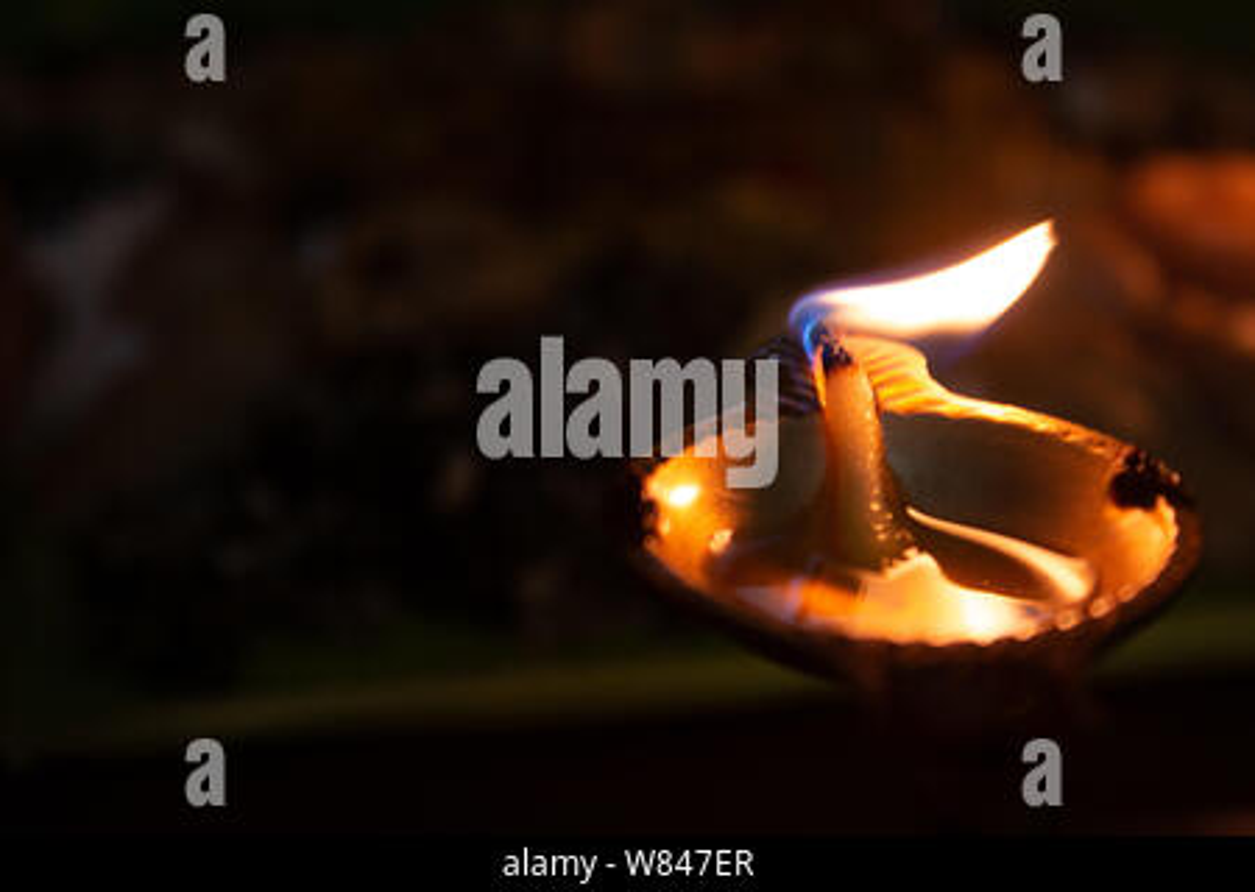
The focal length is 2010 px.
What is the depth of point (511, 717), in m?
0.41
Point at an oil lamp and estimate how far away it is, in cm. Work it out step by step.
Location: (921, 503)
Endpoints: (642, 480), (1195, 519)
Apparent span = sqrt((1195 - 642)^2 + (519 - 480)^2) = 554 px
True span: about 7.5 cm
Distance from the camera = focal length * true span / apparent span = 2010 * 7.5 / 554 = 27.2 cm
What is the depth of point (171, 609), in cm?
41.9
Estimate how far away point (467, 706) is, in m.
0.41
